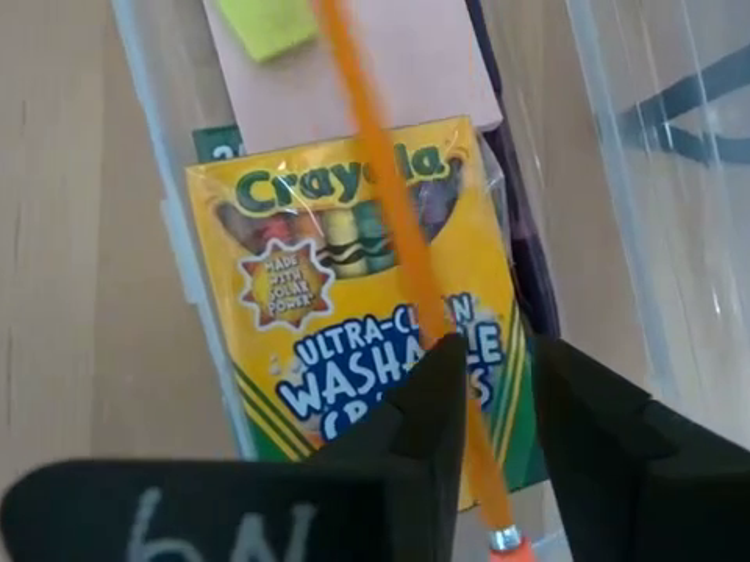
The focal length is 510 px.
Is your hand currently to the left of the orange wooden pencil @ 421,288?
No
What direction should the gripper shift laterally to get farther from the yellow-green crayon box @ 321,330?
right
